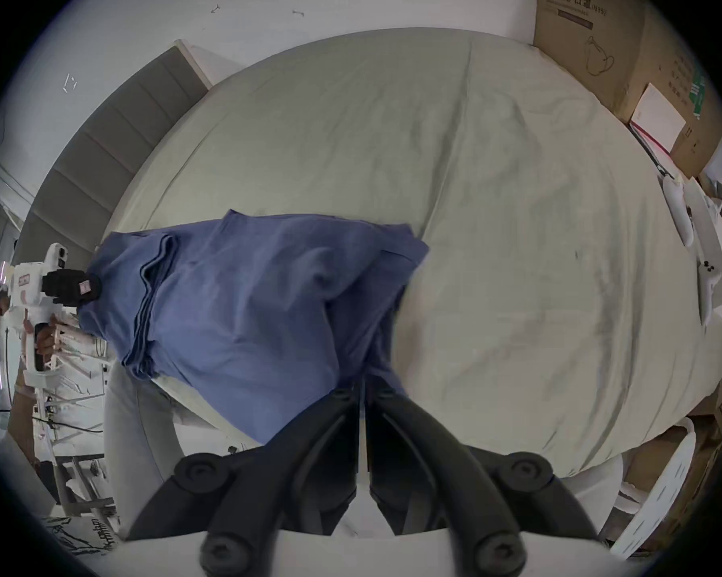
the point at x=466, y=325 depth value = 13.9cm
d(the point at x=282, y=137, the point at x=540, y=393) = 37.8cm
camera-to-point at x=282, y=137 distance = 24.7cm
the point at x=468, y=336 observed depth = 13.6cm
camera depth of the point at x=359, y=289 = 17.0cm
